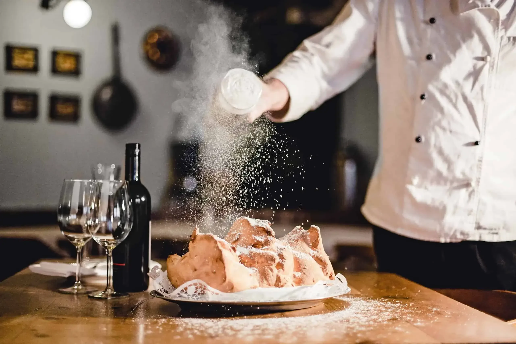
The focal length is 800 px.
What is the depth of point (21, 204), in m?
3.199
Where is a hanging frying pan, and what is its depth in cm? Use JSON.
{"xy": [114, 94], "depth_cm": 333.4}
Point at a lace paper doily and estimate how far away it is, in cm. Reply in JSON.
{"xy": [249, 294], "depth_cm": 136.2}
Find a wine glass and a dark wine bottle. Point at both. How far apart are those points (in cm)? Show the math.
Wine glass: at (109, 223), depth ≈ 150.4 cm
Dark wine bottle: at (138, 233), depth ≈ 159.1 cm
Offset across the image ≈ 4.9 cm
Depth offset = 159.1 - 150.4 = 8.7 cm
Distance = sqrt(offset across the image^2 + depth offset^2) = sqrt(4.9^2 + 8.7^2) = 10.0 cm
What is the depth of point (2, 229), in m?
3.140
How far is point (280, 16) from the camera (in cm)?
343.1
